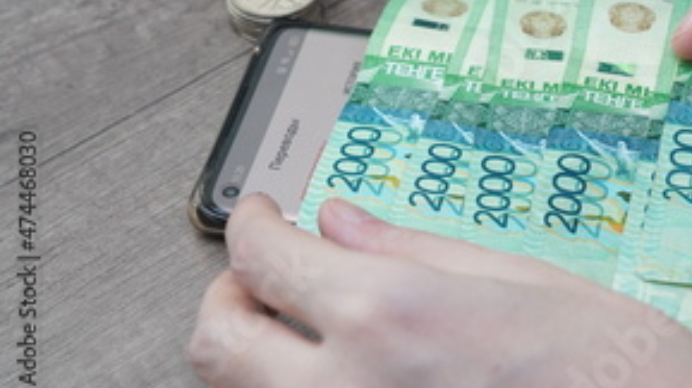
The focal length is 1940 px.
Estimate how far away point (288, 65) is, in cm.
47.3
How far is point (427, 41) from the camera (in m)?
0.473
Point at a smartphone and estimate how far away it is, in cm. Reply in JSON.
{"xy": [278, 120], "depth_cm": 46.1}
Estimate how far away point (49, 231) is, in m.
0.449
